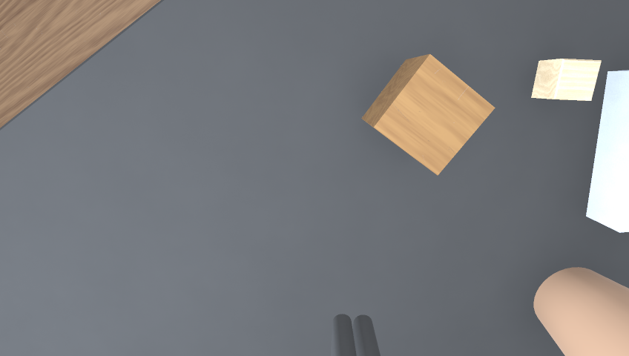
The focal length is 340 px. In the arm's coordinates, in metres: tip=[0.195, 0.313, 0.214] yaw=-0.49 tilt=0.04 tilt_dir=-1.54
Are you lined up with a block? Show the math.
Block: at (566, 79)
Spot straight below the gripper: (328, 194)
Offset right in the picture ≈ 0.140 m
Offset up in the picture ≈ 0.087 m
Picture right, in the arm's axes = (cos(yaw), sin(yaw)) = (cos(-0.49), sin(-0.49)) = (0.882, -0.471)
Picture up, in the arm's axes = (-sin(yaw), cos(yaw)) = (0.471, 0.882)
Move = offset right * picture right + offset up * picture up = 0.140 * (0.882, -0.471) + 0.087 * (0.471, 0.882) = (0.164, 0.011) m
Goal = tip + move = (0.195, 0.313) + (0.164, 0.011) = (0.359, 0.324) m
Length of the move = sqrt(0.164^2 + 0.011^2) = 0.164 m
Lined up (within 0.02 m)? 0.164 >= 0.02, so no
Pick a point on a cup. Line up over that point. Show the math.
Cup: at (584, 313)
Spot straight below the gripper: (328, 194)
Offset right in the picture ≈ 0.173 m
Offset up in the picture ≈ -0.063 m
Picture right, in the arm's axes = (cos(yaw), sin(yaw)) = (cos(-0.49), sin(-0.49)) = (0.882, -0.471)
Picture up, in the arm's axes = (-sin(yaw), cos(yaw)) = (0.471, 0.882)
Move = offset right * picture right + offset up * picture up = 0.173 * (0.882, -0.471) + (-0.063) * (0.471, 0.882) = (0.123, -0.137) m
Goal = tip + move = (0.195, 0.313) + (0.123, -0.137) = (0.318, 0.176) m
Length of the move = sqrt(0.123^2 + (-0.137)^2) = 0.184 m
Lined up to begin with (within 0.02 m)? 0.184 >= 0.02, so no
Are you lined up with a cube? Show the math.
Cube: at (428, 111)
Spot straight below the gripper: (328, 194)
Offset right in the picture ≈ 0.050 m
Offset up in the picture ≈ 0.066 m
Picture right, in the arm's axes = (cos(yaw), sin(yaw)) = (cos(-0.49), sin(-0.49)) = (0.882, -0.471)
Picture up, in the arm's axes = (-sin(yaw), cos(yaw)) = (0.471, 0.882)
Move = offset right * picture right + offset up * picture up = 0.050 * (0.882, -0.471) + 0.066 * (0.471, 0.882) = (0.075, 0.035) m
Goal = tip + move = (0.195, 0.313) + (0.075, 0.035) = (0.270, 0.348) m
Length of the move = sqrt(0.075^2 + 0.035^2) = 0.083 m
Lined up (within 0.02 m)? 0.083 >= 0.02, so no
